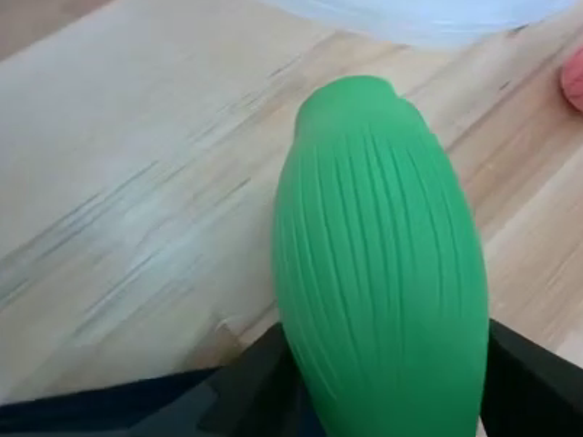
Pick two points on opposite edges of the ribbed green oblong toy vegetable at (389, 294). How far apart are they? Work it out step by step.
True size: about 3.7 cm
Edge pixels: (281, 308), (485, 282)
Size in pixels = sqrt((485 - 281)^2 + (308 - 282)^2) = 206 px
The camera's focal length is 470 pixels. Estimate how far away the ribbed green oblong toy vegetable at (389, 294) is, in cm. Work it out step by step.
Distance from the camera = focal length * true size / size in pixels = 470 * 3.7 / 206 = 8.4 cm
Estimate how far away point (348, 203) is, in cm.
8.1
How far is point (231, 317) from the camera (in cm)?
13.3
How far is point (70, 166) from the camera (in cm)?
12.7
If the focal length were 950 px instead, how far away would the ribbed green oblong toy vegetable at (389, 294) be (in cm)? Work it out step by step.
Distance from the camera = focal length * true size / size in pixels = 950 * 3.7 / 206 = 17.1 cm
